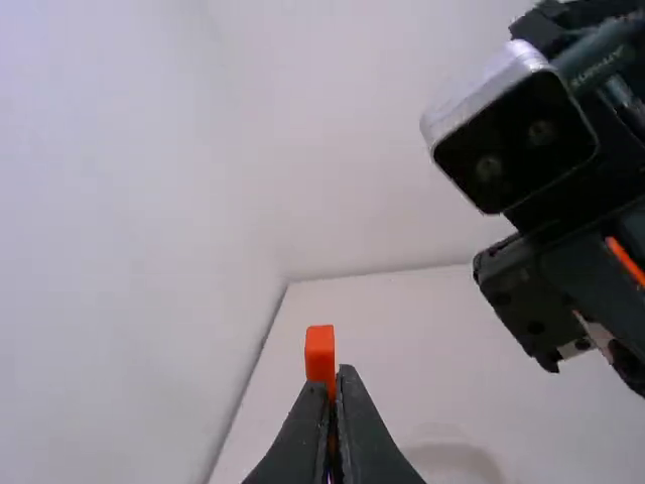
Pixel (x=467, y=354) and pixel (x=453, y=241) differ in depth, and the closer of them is pixel (x=467, y=354).
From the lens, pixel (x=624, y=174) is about 14 cm away.
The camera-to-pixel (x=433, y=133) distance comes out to 12 cm.
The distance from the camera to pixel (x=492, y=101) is 11 cm.
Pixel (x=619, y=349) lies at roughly 14 cm from the camera.
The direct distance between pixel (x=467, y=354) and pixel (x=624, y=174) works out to 59 cm.
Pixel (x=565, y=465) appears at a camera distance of 47 cm.
